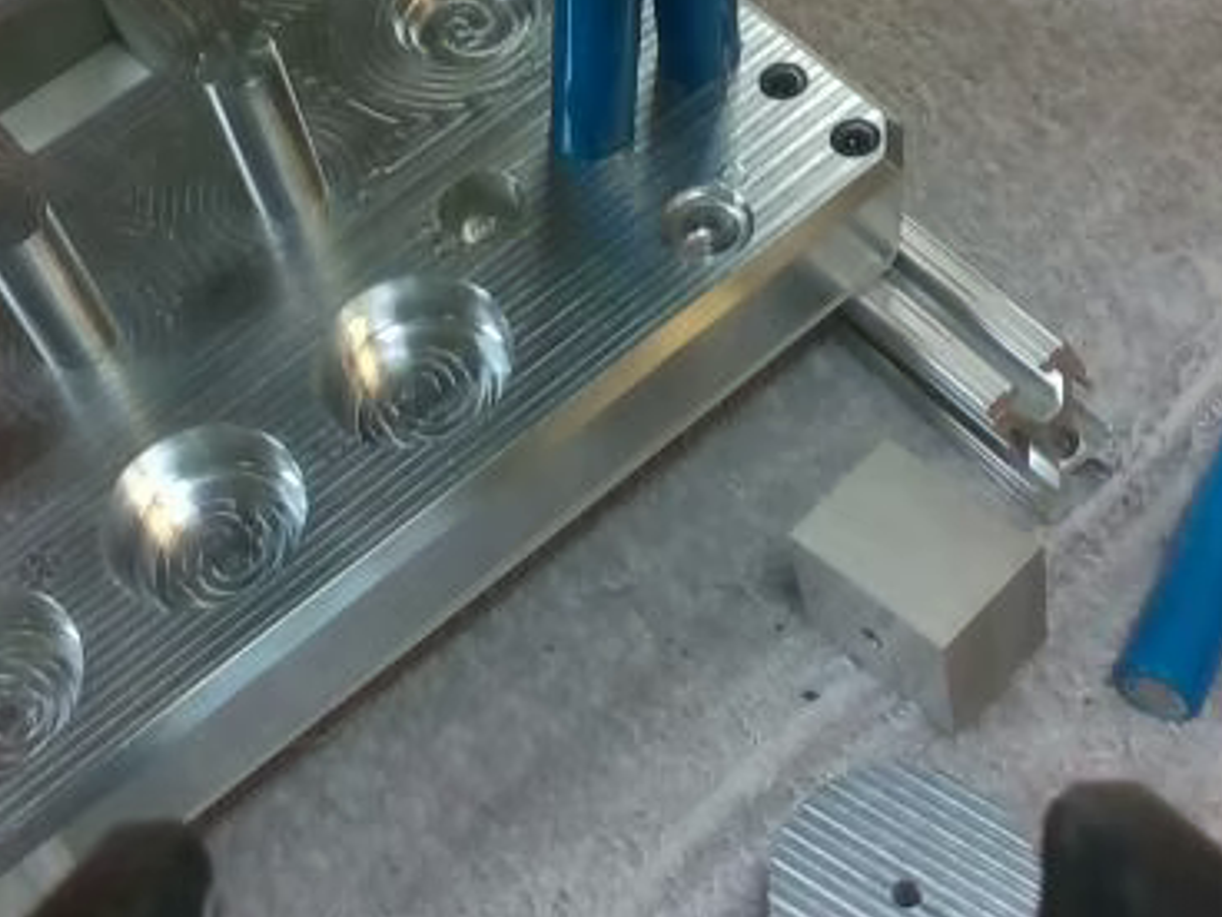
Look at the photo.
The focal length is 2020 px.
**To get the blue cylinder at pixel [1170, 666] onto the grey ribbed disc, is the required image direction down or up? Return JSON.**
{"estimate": "down"}

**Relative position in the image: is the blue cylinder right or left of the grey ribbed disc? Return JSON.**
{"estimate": "right"}

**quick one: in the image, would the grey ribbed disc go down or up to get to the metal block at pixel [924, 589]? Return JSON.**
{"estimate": "up"}

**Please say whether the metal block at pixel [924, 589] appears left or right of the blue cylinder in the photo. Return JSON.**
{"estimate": "left"}

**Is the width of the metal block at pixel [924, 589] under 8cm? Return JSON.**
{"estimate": true}

